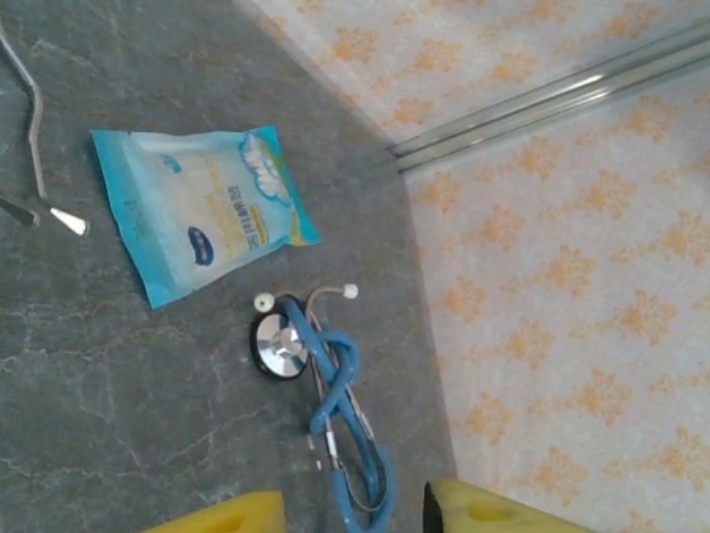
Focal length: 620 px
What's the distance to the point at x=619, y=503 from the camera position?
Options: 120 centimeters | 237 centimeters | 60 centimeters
60 centimeters
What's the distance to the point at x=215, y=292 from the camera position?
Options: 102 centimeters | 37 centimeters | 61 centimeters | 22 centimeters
37 centimeters
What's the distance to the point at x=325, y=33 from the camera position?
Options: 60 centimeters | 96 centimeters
60 centimeters
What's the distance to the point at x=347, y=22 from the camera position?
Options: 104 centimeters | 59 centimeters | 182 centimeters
59 centimeters
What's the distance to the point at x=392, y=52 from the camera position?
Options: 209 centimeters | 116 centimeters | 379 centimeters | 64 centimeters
64 centimeters
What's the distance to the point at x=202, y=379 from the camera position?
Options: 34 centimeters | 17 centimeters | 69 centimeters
34 centimeters
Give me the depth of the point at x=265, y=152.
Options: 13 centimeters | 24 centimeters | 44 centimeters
44 centimeters
